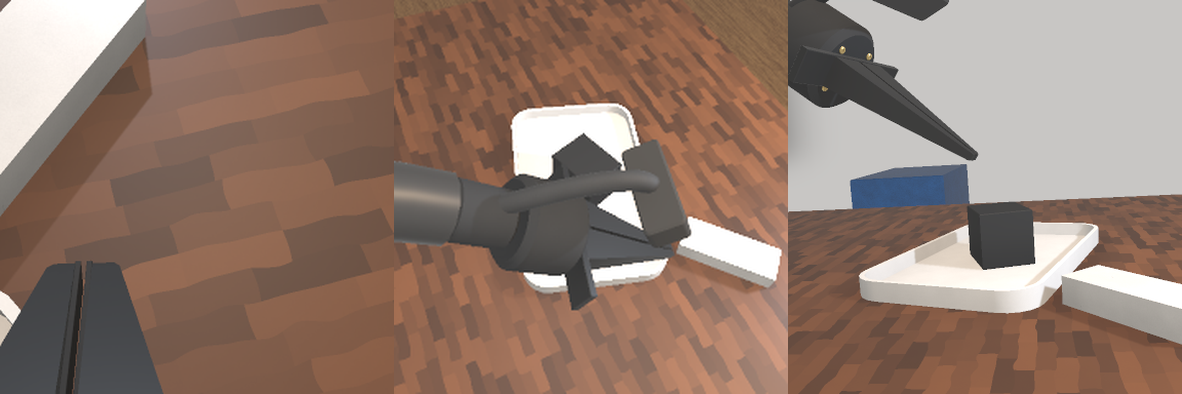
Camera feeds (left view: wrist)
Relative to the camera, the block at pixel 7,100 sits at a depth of 23.0 cm.
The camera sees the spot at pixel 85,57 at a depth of 24.0 cm.
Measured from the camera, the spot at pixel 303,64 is 27.5 cm away.
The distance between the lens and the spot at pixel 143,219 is 24.1 cm.
